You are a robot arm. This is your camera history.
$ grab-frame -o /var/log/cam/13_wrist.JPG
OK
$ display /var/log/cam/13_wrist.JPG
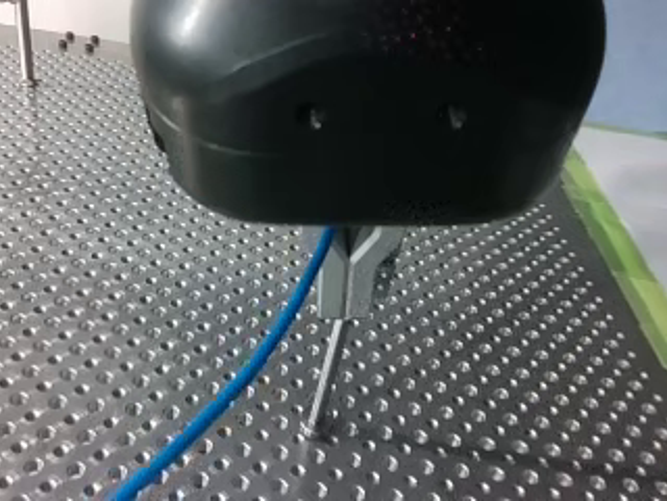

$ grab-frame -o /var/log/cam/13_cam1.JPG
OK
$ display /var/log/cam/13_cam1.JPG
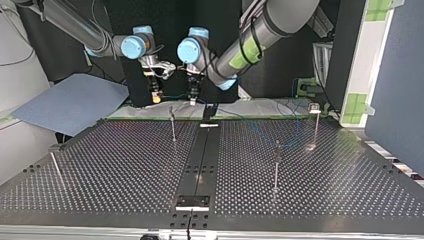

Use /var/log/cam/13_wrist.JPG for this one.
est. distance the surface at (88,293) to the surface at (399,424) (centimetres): 21.4
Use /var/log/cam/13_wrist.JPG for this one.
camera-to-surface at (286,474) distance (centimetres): 32.4
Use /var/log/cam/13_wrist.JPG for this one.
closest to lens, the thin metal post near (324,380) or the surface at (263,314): thin metal post near (324,380)
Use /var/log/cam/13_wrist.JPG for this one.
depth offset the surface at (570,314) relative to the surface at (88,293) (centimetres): 8.5
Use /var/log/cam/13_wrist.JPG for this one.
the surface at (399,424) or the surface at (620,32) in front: surface at (399,424)
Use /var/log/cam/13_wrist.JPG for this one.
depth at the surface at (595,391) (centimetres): 42.5
